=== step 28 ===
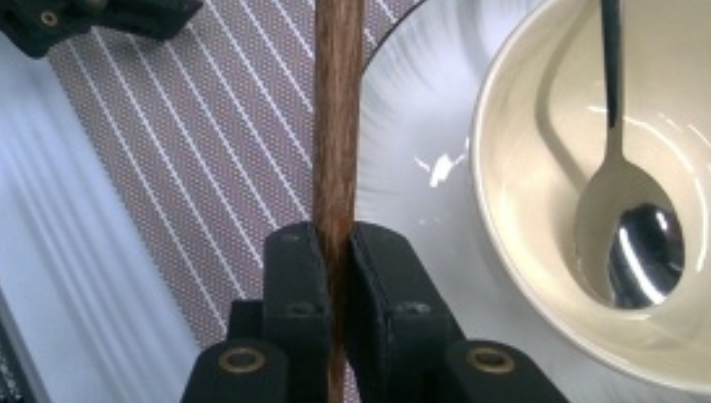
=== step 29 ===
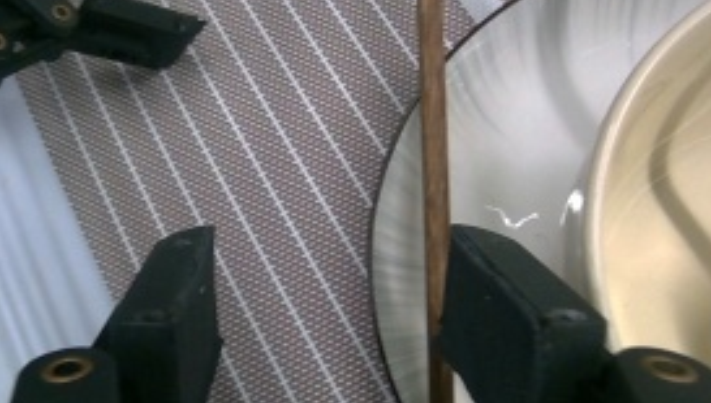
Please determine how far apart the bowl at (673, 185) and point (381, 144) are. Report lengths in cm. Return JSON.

{"answer_cm": 8.2}

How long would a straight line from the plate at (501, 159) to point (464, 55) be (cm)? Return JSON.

{"answer_cm": 3.4}

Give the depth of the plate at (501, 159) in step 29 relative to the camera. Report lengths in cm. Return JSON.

{"answer_cm": 17.8}

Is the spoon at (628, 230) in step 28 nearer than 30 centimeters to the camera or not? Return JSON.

{"answer": true}

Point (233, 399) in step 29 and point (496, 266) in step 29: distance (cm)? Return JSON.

{"answer_cm": 11.2}

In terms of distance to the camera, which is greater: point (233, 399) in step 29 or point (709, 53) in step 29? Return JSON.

{"answer": "point (233, 399) in step 29"}

